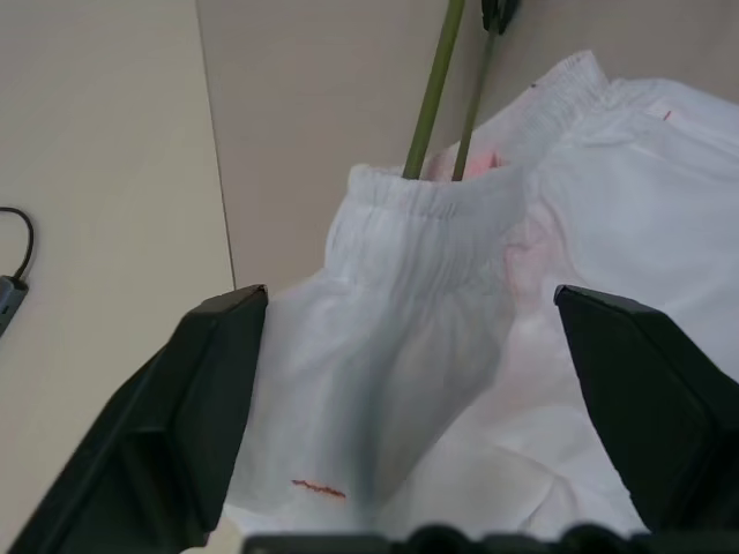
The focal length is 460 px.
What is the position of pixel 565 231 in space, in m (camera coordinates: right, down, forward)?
(0.104, -0.026, 0.242)

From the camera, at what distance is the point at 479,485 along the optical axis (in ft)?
0.700

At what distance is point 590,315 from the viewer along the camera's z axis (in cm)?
9.2

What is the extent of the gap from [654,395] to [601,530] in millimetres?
27

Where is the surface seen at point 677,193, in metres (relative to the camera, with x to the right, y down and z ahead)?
(0.160, -0.045, 0.235)

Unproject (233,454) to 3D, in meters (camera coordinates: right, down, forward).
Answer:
(-0.024, 0.031, 0.080)

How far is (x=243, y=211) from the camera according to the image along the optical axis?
0.336m

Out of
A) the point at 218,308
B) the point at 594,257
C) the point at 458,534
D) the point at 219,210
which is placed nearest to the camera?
the point at 458,534

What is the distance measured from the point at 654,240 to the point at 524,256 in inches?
2.63

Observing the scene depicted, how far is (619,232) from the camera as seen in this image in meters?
0.237

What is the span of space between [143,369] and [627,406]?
0.258 feet

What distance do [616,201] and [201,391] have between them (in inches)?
9.54

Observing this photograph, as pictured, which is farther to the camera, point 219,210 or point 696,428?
point 219,210

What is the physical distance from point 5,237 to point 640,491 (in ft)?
1.706

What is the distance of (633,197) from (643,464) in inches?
8.14

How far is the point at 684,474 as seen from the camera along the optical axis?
0.211 ft

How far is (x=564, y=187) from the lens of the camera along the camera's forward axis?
25.2cm

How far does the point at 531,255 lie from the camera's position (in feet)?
0.775

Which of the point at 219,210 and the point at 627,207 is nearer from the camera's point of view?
the point at 627,207

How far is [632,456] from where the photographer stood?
0.248ft

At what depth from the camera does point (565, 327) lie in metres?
0.104

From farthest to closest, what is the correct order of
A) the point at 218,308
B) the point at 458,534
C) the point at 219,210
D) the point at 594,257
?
the point at 219,210 > the point at 594,257 > the point at 218,308 > the point at 458,534

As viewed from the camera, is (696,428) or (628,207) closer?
(696,428)
